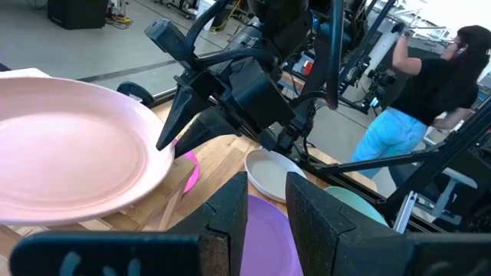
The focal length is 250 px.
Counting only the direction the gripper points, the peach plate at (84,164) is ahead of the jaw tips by 12.0 cm.
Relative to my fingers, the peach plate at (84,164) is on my left.
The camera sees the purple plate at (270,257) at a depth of 45.2 cm.
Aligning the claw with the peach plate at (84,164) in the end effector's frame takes 16.8 cm left and 4.9 cm down.
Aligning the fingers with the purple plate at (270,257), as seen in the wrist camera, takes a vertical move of 30.0 cm down.
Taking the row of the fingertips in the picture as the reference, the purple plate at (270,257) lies below it.
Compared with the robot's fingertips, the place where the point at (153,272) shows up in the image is lower.
